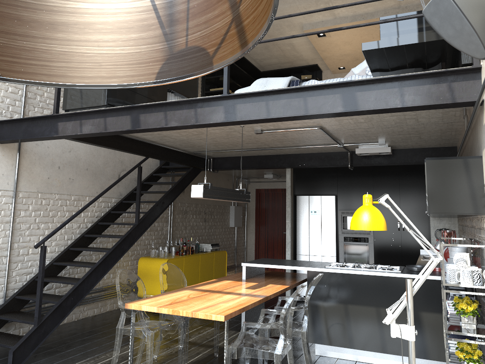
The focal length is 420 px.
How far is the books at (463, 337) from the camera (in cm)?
359.6
